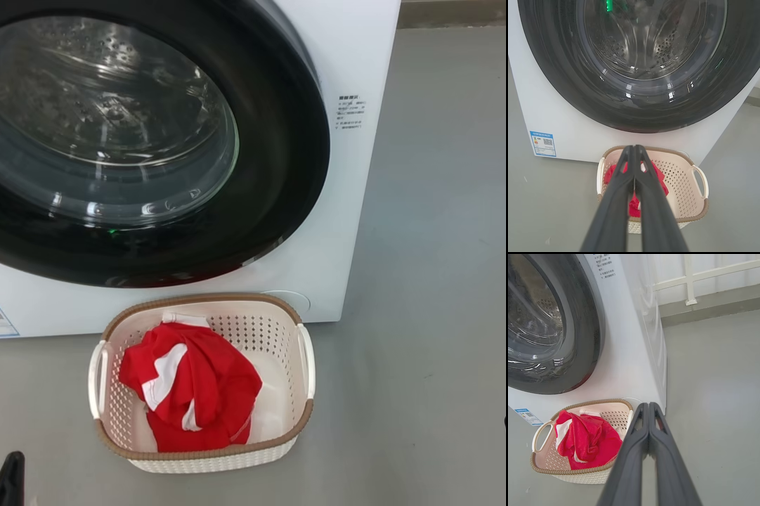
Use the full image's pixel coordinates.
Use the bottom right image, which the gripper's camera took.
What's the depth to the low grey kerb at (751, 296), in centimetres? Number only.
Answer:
93.3
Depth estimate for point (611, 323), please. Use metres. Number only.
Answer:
0.381
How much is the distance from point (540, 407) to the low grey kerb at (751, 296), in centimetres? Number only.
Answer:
120.1
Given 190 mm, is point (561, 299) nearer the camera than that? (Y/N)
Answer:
N
